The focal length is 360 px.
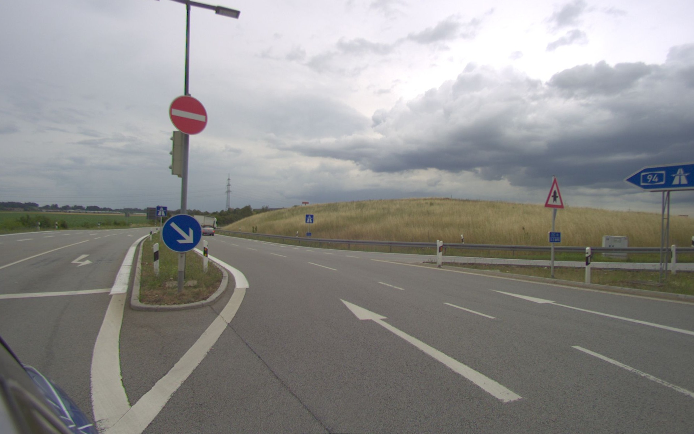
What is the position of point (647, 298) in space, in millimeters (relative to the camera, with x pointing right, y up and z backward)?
(6638, -1741, -7823)

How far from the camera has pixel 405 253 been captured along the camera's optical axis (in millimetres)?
24689

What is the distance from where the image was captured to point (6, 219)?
41.3 m

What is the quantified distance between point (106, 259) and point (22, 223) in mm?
42516

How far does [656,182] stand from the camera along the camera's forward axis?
1105cm

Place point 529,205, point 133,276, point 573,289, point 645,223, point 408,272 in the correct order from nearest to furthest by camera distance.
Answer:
point 573,289
point 133,276
point 408,272
point 645,223
point 529,205

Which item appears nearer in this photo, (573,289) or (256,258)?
(573,289)

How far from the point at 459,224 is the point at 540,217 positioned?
25.7 ft

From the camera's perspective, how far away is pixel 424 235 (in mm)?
30159

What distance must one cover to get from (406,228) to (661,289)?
91.1 ft

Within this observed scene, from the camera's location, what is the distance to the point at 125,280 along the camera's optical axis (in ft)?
31.5

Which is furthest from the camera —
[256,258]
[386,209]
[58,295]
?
[386,209]

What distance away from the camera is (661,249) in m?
19.3

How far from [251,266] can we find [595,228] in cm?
2595

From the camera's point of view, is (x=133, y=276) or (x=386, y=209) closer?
(x=133, y=276)

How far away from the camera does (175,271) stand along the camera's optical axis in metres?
10.6

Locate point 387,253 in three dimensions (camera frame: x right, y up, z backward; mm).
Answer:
(3192, -2523, -25033)

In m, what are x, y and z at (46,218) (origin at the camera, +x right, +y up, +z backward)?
(-40.37, -0.41, -49.38)

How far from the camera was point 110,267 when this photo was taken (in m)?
12.5

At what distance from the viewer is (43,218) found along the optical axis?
49.5m

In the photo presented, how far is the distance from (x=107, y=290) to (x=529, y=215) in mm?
38245

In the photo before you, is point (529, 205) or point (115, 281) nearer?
point (115, 281)

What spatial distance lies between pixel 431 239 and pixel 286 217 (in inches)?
1704
